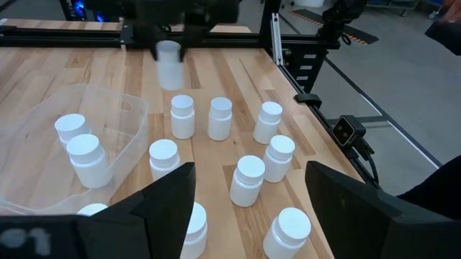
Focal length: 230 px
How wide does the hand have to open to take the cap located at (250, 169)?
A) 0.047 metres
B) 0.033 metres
B
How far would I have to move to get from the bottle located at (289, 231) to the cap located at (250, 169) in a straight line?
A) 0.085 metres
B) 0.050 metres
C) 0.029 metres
A
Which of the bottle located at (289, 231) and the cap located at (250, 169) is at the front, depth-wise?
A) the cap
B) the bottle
B
